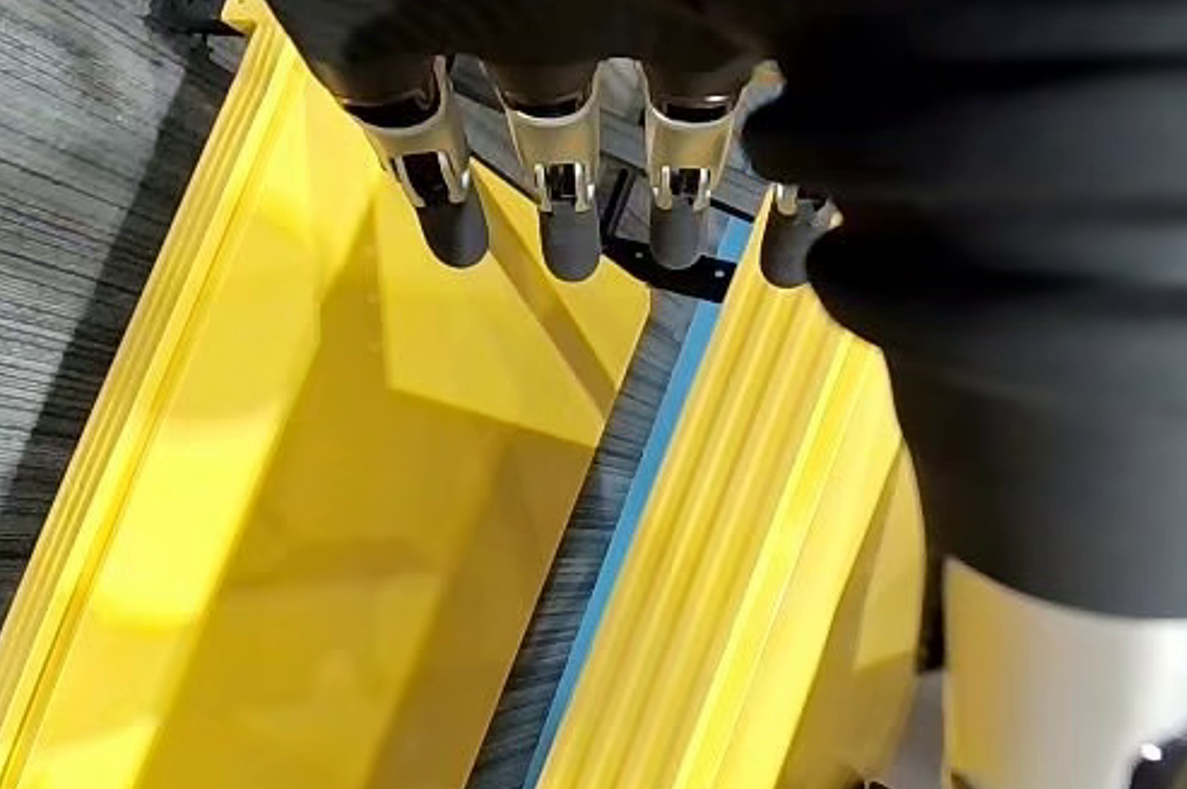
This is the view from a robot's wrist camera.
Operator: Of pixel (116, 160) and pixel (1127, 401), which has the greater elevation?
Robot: Pixel (1127, 401) is higher.
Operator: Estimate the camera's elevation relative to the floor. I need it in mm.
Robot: It's 603 mm up.
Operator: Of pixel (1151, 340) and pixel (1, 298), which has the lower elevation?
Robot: Pixel (1, 298) is lower.
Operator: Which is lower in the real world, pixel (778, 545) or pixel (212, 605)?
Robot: It's pixel (212, 605).
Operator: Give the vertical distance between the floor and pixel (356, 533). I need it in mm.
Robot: It's 186 mm up.
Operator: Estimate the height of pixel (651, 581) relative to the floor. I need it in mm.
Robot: It's 496 mm up.
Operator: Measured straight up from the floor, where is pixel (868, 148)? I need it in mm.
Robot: It's 581 mm up.
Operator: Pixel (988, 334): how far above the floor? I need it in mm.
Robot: Its height is 592 mm.
